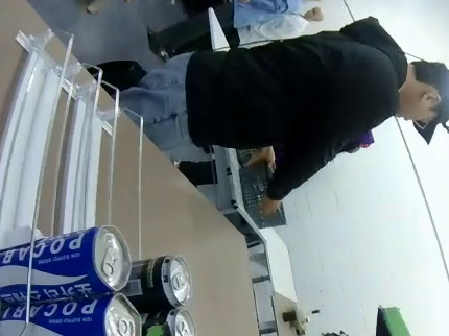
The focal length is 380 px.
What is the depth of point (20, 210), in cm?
34.1
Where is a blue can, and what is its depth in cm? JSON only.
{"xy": [84, 263], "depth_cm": 25.6}
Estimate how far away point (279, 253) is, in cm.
380.3
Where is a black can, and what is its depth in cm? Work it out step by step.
Position in the image: (158, 286)
Edge pixels: (151, 259), (161, 309)
Span in the image = sqrt((161 - 151)^2 + (309 - 259)^2) = 51 px
Real span: about 5.1 cm
Distance from the camera = focal length * real span / span in the image = 380 * 5.1 / 51 = 38.0 cm
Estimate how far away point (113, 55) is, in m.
2.444
